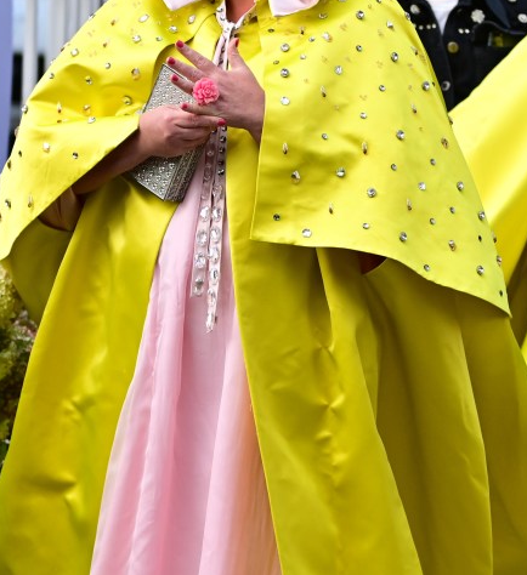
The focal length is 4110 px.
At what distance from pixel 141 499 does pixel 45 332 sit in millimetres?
587

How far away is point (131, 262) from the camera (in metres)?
8.47

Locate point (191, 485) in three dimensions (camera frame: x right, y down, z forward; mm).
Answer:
(-149, 408, 8442)

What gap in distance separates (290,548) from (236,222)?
2.21 ft

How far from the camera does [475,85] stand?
11029 mm

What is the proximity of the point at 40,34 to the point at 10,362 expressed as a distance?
4.97 metres

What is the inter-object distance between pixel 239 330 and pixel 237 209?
261 mm

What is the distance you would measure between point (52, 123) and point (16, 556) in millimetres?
994

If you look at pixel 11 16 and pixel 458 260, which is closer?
pixel 458 260

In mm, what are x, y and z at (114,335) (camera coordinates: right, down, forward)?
(-311, 100, 8579)

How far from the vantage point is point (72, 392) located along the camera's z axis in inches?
345

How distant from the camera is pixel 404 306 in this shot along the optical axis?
8.39 metres

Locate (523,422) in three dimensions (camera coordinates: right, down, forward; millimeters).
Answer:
(567, 295, 8932)

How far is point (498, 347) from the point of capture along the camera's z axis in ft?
28.5

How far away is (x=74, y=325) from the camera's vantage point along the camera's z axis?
28.7 ft

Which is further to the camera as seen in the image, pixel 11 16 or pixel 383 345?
pixel 11 16

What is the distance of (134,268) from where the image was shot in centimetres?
846

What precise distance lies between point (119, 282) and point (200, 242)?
1.07 feet

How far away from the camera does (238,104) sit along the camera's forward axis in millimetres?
8060

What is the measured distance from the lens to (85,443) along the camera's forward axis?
28.6ft

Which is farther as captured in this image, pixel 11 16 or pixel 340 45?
pixel 11 16
